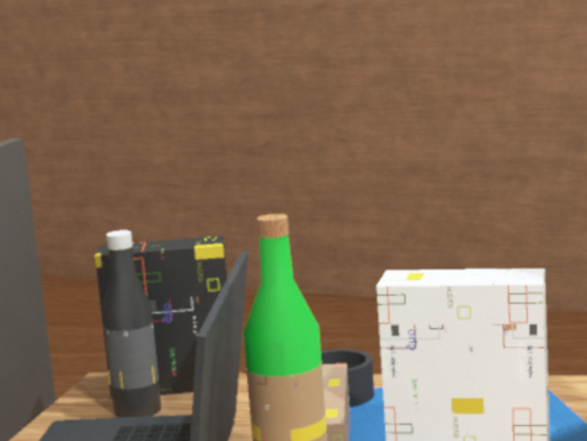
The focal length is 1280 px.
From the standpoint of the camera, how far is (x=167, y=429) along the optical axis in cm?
151.8

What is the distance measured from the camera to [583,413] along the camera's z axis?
4.924ft

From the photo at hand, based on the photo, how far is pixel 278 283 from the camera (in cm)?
125.4

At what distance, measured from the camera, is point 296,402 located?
1.258m

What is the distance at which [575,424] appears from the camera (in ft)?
4.818

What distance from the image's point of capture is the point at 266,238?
1248mm

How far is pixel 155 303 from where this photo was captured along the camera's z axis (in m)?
1.651

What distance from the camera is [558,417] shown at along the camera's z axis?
1.493 m

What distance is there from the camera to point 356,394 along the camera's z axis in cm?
157.8
